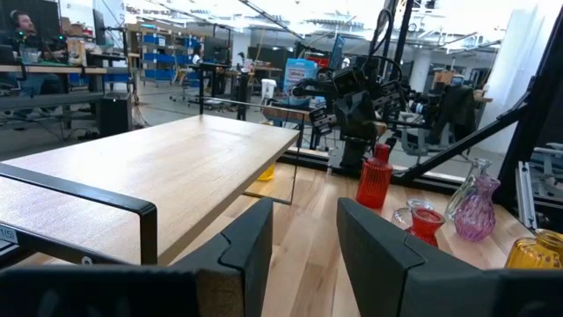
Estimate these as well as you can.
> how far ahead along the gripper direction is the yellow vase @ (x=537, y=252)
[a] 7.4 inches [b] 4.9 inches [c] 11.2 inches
[a]
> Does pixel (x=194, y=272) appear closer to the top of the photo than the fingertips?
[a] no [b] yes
[a]
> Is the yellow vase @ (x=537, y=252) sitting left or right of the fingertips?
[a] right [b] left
[a]
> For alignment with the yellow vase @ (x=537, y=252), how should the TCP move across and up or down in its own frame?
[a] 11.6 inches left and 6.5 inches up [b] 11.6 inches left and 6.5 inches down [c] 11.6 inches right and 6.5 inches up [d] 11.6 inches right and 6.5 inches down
[d]
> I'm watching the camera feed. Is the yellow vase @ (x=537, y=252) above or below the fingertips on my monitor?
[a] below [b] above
[a]
